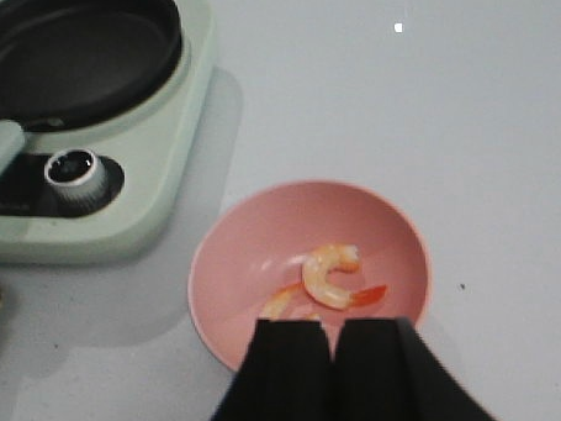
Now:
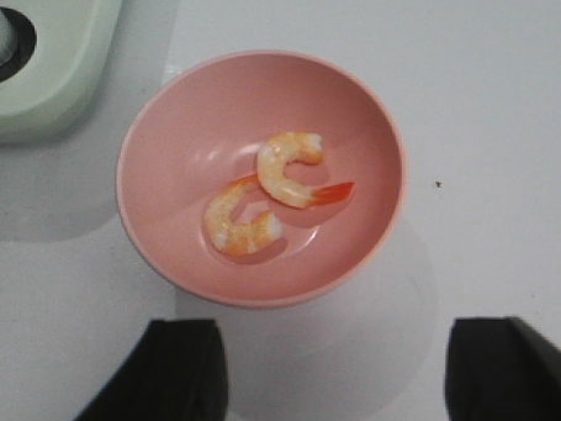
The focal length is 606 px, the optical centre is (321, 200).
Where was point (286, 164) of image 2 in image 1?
[328, 272]
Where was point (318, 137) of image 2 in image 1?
[355, 248]
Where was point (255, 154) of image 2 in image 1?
[301, 265]
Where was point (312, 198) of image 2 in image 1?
[351, 300]
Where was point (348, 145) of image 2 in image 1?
[380, 254]
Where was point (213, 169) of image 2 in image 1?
[265, 279]
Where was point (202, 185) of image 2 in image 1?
[256, 293]
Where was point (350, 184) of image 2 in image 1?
[384, 287]
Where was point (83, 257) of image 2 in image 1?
[153, 360]
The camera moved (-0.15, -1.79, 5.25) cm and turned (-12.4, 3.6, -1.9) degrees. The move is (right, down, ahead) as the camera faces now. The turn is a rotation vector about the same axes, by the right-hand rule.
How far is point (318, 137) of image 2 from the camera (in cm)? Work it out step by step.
In image 1: (355, 248)
Lens distortion: small
With the camera's turn undone = (355, 248) rotated by (12.4, -3.6, 1.9) degrees = (317, 117)
Disparity in y = 117 - 137 = -20 px
Pixels from centre = 117 - 200 = -83 px
Depth = (focal length * move down - pixels from centre * move ahead) / disparity = (606 * (-1.79) - (-83) * 5.25) / (-20) = (-1084.74 - (-435.75)) / (-20) = -648.99 / (-20) = 32.4 cm
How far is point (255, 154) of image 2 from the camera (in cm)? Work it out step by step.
In image 1: (301, 265)
Lens distortion: small
With the camera's turn undone = (301, 265) rotated by (12.4, -3.6, 1.9) degrees = (263, 132)
Disparity in y = 132 - 154 = -22 px
Pixels from centre = 132 - 200 = -68 px
Depth = (focal length * move down - pixels from centre * move ahead) / disparity = (606 * (-1.79) - (-68) * 5.25) / (-22) = (-1084.74 - (-357)) / (-22) = -727.74 / (-22) = 33.1 cm
